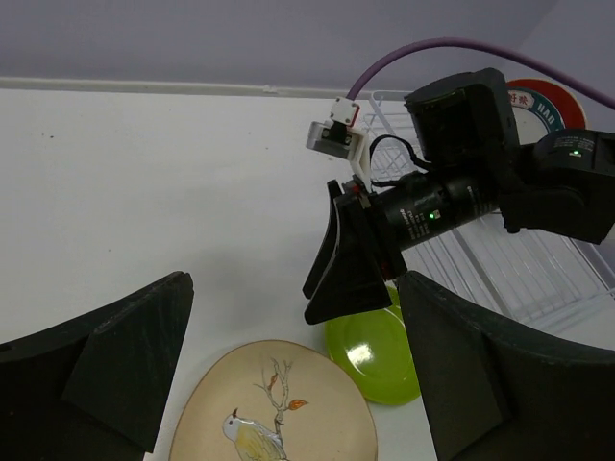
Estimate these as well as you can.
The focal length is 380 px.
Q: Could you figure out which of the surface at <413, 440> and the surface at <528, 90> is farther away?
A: the surface at <528, 90>
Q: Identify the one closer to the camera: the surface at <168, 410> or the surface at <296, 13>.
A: the surface at <168, 410>
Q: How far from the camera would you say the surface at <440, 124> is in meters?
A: approx. 0.289 m
